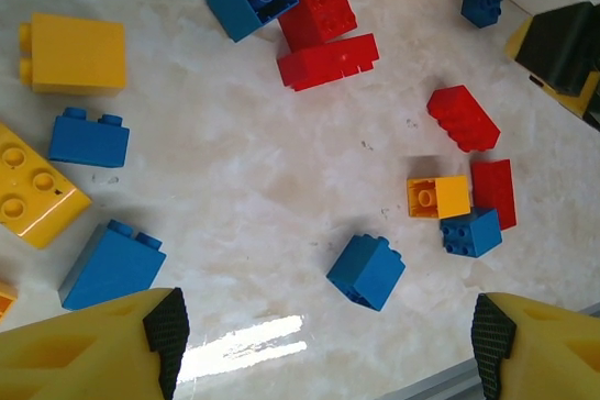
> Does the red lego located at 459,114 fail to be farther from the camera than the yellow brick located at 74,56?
No
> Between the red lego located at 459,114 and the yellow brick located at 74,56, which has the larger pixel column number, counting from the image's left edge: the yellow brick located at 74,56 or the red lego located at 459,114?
The red lego
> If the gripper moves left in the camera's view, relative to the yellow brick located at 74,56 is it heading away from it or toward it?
Toward it
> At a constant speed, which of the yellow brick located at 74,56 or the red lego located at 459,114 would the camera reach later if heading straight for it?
The red lego
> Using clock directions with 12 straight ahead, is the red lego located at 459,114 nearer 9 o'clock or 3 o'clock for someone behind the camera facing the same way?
3 o'clock
